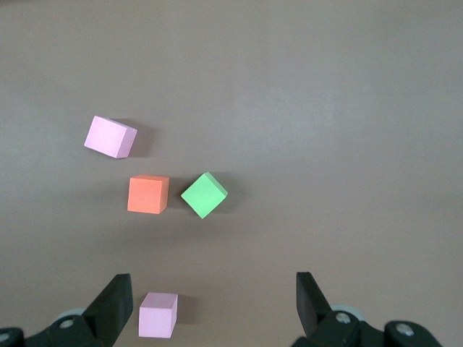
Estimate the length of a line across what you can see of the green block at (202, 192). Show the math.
Actual size ≈ 5.9 cm
Edge pixels: (193, 183), (216, 206)
Size in pixels = √((216 − 193)² + (206 − 183)²) = 33 px
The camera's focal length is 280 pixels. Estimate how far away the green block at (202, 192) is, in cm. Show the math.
Depth = focal length × actual size / size in pixels = 280 × 5.9 / 33 = 50.1 cm
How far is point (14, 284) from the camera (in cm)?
59.0
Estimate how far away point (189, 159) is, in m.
0.565
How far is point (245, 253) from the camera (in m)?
0.581
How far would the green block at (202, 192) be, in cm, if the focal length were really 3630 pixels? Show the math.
Depth = focal length × actual size / size in pixels = 3630 × 5.9 / 33 = 649.0 cm
